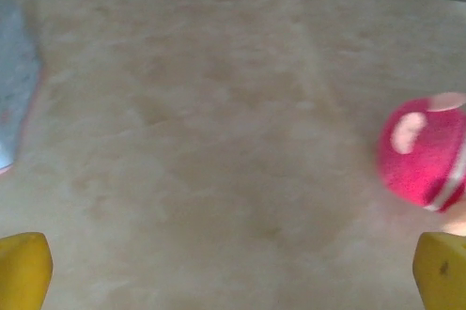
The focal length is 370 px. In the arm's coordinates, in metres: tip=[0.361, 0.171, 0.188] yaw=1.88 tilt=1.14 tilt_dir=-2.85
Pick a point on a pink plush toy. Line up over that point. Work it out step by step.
Pink plush toy: at (442, 155)
Going straight down, the gripper lands: below the image
Error right in the image ≈ 0.151 m
Error up in the image ≈ 0.106 m
Image right, in the arm's axes = (cos(yaw), sin(yaw)) = (cos(1.88), sin(1.88)) = (-0.304, 0.953)
Image up, in the arm's axes = (-sin(yaw), cos(yaw)) = (-0.953, -0.304)
Move = error right × image right + error up × image up = 0.151 × (-0.304, 0.953) + 0.106 × (-0.953, -0.304) = (-0.147, 0.112) m
New position = tip + move = (0.361, 0.171) + (-0.147, 0.112) = (0.214, 0.283) m
Distance to move = √((-0.147)² + 0.112²) = 0.185 m
Lined up before moving (within 0.02 m)? 0.185 ≥ 0.02, so no
